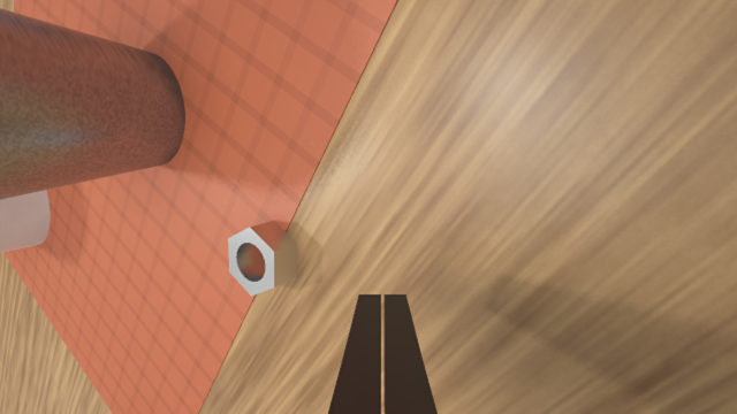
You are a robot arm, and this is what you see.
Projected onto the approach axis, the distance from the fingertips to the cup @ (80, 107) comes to 5.3 cm.
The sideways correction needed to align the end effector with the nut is 5.5 cm to the left.
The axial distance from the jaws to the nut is 5.2 cm.
